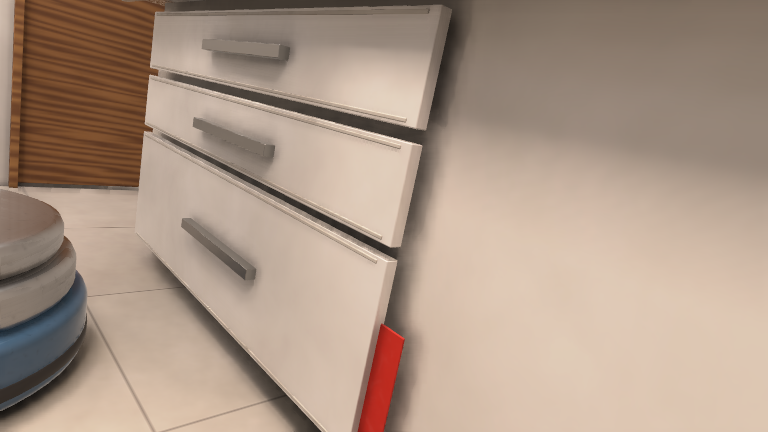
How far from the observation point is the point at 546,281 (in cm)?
55.8

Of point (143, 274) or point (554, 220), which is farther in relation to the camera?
point (143, 274)

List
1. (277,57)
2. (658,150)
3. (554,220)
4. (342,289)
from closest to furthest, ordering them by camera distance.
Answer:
1. (658,150)
2. (554,220)
3. (342,289)
4. (277,57)

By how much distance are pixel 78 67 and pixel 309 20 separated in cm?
180.0

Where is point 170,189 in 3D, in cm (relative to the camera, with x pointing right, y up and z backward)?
(-58.3, 7.2, -130.7)

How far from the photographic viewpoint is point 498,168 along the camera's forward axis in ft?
1.99

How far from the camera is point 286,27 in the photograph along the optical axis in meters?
0.88

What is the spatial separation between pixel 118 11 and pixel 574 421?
7.968ft

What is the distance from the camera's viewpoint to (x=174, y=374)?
1.03m

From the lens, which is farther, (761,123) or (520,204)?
(520,204)

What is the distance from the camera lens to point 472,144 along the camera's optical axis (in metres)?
0.63

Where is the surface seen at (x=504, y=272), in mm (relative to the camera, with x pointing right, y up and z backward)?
(151, -71, -599)

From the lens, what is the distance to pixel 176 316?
1.28 meters

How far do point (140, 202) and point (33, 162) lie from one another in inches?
39.67

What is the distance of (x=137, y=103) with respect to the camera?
230.9cm

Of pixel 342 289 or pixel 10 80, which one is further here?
pixel 10 80

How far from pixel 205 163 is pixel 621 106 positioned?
93.5 cm

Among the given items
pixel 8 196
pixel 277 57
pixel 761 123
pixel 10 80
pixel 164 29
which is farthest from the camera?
pixel 10 80

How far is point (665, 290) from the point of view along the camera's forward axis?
1.533ft

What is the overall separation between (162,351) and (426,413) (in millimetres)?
710

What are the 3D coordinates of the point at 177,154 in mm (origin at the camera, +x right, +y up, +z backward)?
(-548, 163, -1270)

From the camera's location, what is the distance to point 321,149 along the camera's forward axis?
2.627ft

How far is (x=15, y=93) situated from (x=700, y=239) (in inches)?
95.89
